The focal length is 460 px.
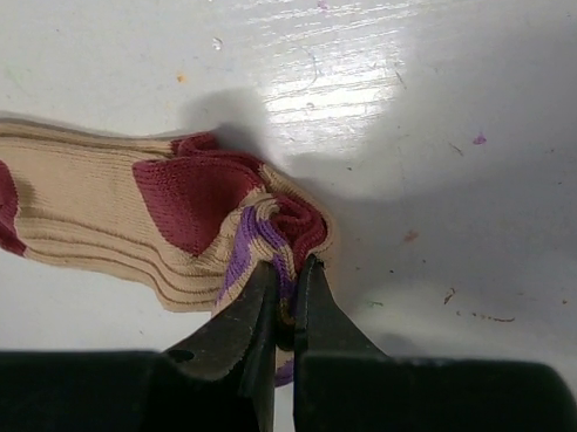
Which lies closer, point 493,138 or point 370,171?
point 493,138

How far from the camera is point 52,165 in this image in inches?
8.26

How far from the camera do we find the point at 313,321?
0.092 m

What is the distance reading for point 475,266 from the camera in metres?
0.145

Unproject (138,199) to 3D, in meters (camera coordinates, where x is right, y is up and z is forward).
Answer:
(-0.063, 0.007, 0.196)

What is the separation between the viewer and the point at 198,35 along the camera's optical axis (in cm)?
14.2

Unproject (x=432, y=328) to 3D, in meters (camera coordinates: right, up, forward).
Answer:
(0.054, -0.042, 0.171)

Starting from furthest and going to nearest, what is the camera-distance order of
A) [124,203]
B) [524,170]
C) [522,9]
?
[124,203] → [524,170] → [522,9]

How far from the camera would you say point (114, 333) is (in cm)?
30.8

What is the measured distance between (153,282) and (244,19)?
0.135 meters

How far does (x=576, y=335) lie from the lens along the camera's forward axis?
0.471 ft

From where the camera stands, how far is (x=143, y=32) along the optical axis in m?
0.150

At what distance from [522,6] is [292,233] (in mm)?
89

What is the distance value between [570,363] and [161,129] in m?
0.167

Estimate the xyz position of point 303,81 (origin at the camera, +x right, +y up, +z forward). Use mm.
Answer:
(4, 39, 135)

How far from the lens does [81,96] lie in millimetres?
183

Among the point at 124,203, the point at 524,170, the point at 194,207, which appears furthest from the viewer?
the point at 124,203

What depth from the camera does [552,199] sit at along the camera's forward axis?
12.1 centimetres

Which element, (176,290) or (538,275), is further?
(176,290)

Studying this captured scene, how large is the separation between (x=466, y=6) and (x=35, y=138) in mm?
186

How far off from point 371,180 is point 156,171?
77 mm

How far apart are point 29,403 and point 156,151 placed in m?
0.153

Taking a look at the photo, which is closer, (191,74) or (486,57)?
(486,57)
